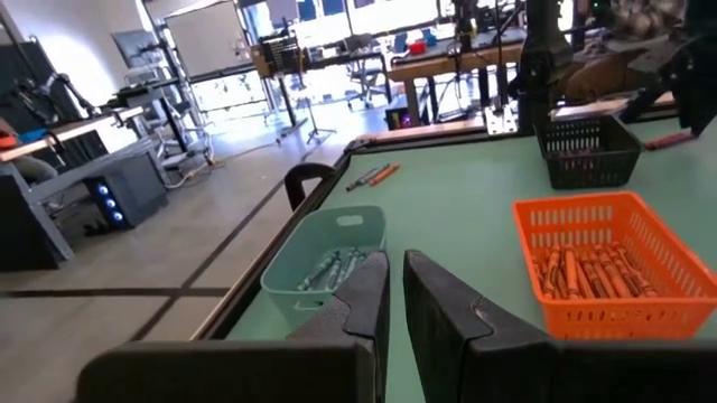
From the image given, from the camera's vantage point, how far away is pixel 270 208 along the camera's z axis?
271.4 centimetres

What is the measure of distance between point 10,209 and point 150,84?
161.7cm

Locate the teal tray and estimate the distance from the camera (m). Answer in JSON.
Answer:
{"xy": [325, 260], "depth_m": 0.442}

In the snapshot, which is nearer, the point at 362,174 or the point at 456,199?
the point at 456,199

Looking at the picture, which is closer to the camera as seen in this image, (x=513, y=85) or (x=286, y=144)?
(x=513, y=85)

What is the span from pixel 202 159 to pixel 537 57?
4127 mm

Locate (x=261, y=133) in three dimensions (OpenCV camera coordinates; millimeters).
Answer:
(-1259, -894, 4549)

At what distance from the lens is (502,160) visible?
62.2cm

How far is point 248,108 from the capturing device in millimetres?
4550

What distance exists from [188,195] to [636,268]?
3586 mm

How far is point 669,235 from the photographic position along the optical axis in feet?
0.94

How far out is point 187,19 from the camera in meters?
3.91

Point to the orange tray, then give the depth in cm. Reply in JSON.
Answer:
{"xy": [606, 263], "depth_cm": 34.0}

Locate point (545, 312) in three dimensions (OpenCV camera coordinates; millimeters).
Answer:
(137, 81, 269)

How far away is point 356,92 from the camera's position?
14.133 feet

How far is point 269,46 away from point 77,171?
1972mm

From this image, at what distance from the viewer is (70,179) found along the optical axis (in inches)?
106.02

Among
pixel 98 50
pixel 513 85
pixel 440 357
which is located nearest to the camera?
pixel 440 357

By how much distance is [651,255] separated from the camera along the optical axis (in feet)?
1.03
